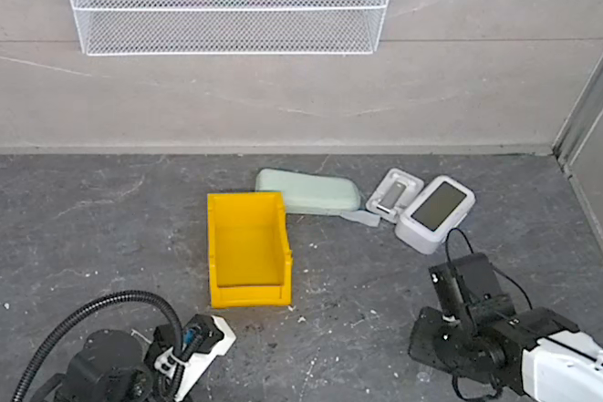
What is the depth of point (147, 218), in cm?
114.0
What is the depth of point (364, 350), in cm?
97.6
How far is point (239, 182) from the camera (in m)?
1.190
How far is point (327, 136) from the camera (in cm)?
126.0
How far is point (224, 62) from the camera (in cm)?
113.2
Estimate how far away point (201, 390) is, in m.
0.937
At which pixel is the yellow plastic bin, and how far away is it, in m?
(248, 242), 1.137 m
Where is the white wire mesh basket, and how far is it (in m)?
(126, 6), 1.023 m
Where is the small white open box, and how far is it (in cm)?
(389, 200), 114.4 cm
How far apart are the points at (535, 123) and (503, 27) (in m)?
0.249
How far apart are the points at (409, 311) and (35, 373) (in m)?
0.630
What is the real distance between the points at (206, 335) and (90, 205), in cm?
55.6
